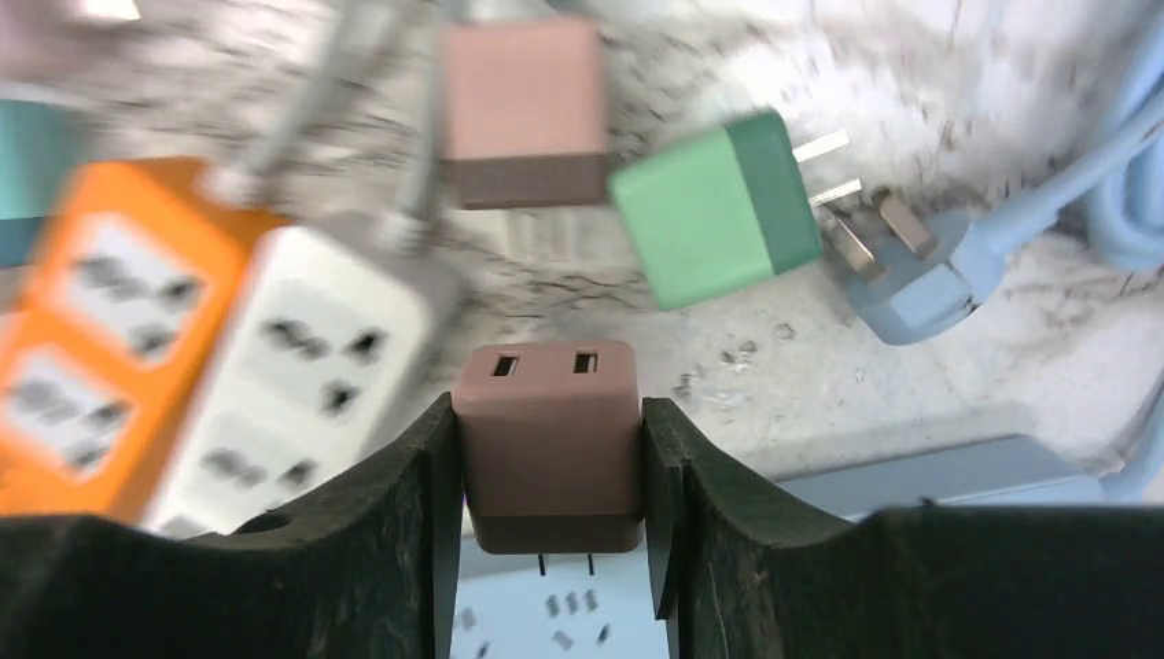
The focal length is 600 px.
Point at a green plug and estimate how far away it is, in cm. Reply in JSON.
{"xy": [715, 206], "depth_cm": 15.0}
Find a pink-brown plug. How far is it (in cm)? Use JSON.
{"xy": [526, 111], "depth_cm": 14.5}
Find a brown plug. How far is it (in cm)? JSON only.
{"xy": [549, 440], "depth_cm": 12.6}
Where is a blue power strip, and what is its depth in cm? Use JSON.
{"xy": [542, 610], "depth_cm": 19.1}
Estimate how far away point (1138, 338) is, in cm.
18.0
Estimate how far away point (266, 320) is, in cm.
16.2
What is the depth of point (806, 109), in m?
0.166
